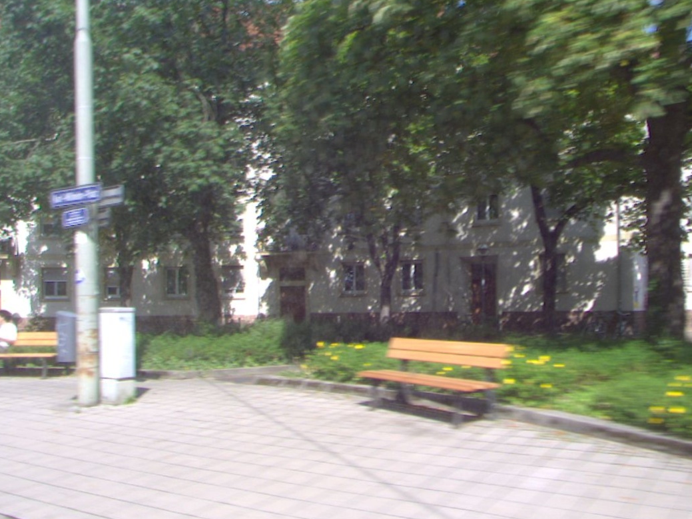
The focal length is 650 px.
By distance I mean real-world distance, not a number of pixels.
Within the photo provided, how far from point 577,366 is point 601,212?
686 inches

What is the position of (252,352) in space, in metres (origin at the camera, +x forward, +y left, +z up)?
(13.19, 1.87, -1.80)

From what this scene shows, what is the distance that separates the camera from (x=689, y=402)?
5550 millimetres

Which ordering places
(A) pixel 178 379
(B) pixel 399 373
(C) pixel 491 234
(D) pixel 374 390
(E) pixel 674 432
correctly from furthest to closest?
(C) pixel 491 234 > (A) pixel 178 379 > (B) pixel 399 373 > (D) pixel 374 390 > (E) pixel 674 432

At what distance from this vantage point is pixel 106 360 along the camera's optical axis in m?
9.55

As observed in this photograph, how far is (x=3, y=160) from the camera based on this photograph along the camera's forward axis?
13.3 m

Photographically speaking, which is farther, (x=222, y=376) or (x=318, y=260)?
(x=318, y=260)

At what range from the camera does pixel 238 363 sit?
12733 millimetres

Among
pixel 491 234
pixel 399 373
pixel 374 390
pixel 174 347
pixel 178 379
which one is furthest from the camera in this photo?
pixel 491 234

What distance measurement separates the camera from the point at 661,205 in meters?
10.8

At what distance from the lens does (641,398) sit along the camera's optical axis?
5.96m

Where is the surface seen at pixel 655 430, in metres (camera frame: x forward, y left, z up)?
(5.75, -2.85, -1.51)

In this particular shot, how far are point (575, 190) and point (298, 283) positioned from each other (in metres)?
14.5

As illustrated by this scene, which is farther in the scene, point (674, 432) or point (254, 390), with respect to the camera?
point (254, 390)

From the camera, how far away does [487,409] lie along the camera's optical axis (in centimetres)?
735

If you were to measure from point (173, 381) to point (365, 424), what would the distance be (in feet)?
18.0

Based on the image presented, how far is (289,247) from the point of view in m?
33.7

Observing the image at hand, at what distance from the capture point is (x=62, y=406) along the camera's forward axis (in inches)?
374

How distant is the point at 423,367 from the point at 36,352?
9274mm

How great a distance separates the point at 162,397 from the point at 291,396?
6.69 ft

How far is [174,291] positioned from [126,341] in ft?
85.8

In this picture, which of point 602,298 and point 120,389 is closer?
point 120,389

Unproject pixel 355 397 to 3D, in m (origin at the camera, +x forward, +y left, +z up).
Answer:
(9.20, -0.15, -1.88)
